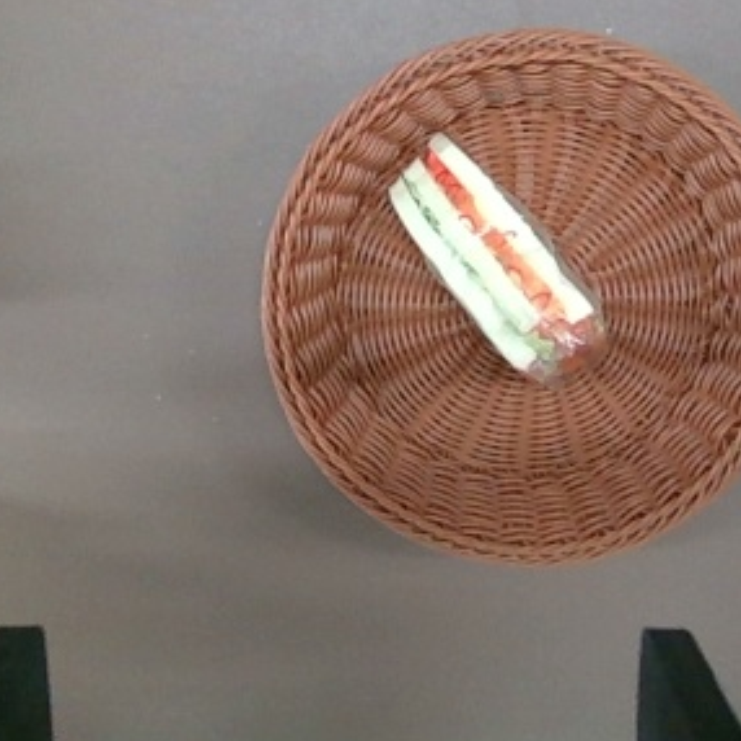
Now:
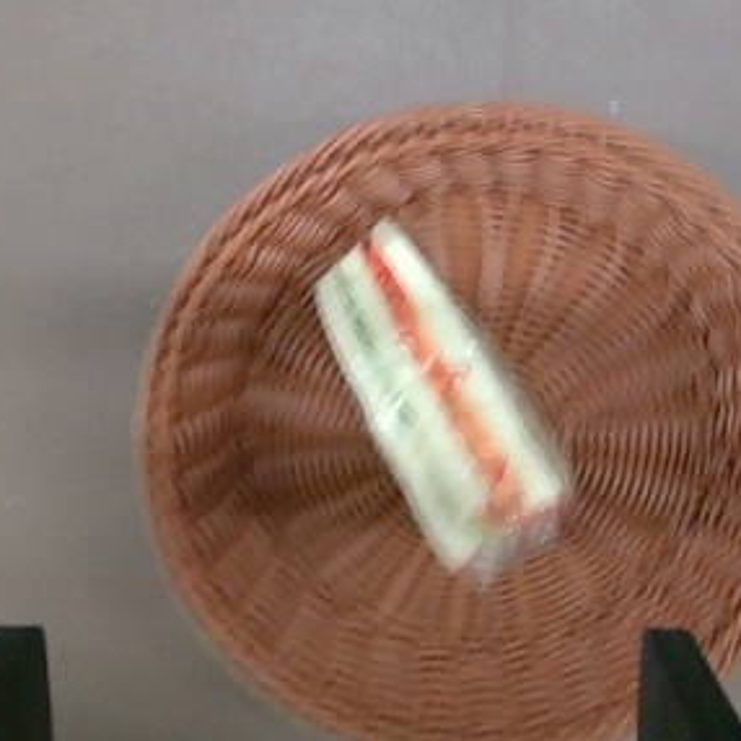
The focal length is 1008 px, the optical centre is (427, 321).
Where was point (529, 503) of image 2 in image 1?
[572, 319]
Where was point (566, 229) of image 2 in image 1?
[581, 127]
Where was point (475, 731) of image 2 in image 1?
[547, 534]
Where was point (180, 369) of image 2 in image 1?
[290, 264]
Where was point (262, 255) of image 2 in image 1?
[346, 170]
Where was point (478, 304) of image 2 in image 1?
[516, 195]
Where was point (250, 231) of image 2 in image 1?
[336, 150]
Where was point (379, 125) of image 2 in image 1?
[429, 56]
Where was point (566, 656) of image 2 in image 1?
[614, 473]
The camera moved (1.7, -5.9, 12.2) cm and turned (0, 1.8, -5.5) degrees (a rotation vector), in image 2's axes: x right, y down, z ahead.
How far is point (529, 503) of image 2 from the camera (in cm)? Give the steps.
Same point in image 1: (572, 319)
Lens distortion: small
With the camera's turn undone = (572, 319) rotated by (0, -1.8, 5.5) degrees = (539, 331)
Shift in y = 331 - 503 = -172 px
Pixels from centre = 331 - 321 = 10 px
Depth = (focal length * move down - pixels from centre * move ahead) / shift = (1008 * (-5.9) - 10 * 12.2) / (-172) = (-5947.2 - 122) / (-172) = -6069.2 / (-172) = 35.3 cm
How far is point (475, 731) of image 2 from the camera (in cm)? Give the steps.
Same point in image 1: (547, 534)
Lens distortion: small
With the camera's turn undone = (547, 534) rotated by (0, -1.8, 5.5) degrees = (494, 542)
Shift in y = 542 - 731 = -189 px
Pixels from centre = 542 - 321 = 221 px
Depth = (focal length * move down - pixels from centre * move ahead) / shift = (1008 * (-5.9) - 221 * 12.2) / (-189) = (-5947.2 - 2696.2) / (-189) = -8643.4 / (-189) = 45.7 cm
